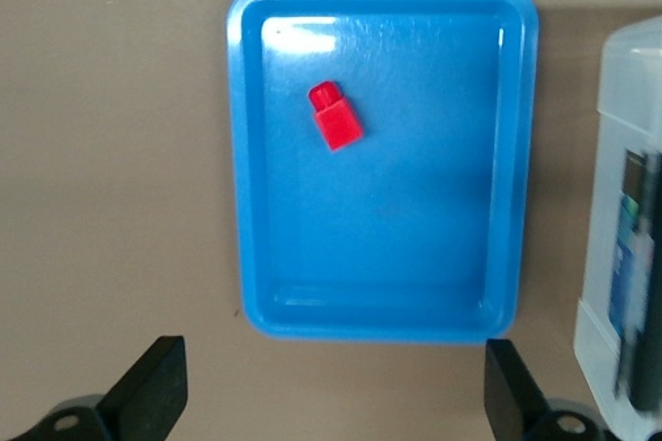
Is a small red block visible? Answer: yes
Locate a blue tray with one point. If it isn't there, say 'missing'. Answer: column 248, row 185
